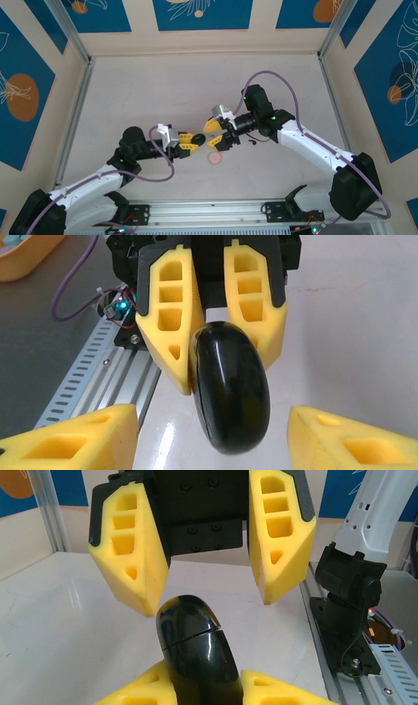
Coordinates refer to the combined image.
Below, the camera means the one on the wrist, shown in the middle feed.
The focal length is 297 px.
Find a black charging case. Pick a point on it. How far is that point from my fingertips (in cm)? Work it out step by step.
Where the fingertips would meet: at (212, 419), depth ~ 9.4 cm
Black charging case: at (231, 389), depth ~ 9.2 cm
Ahead = object depth - fingertip depth = 9.2 - 9.4 = -0.2 cm
Right of the fingertips ~ 0.6 cm
Down from the fingertips ~ -1.0 cm
Straight-line distance = sqrt(ahead**2 + right**2 + down**2) = sqrt((-0.2)**2 + 0.6**2 + (-1.0)**2) = 1.2 cm
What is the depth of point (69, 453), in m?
0.072
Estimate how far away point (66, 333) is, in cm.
48.0
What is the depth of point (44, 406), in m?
0.383
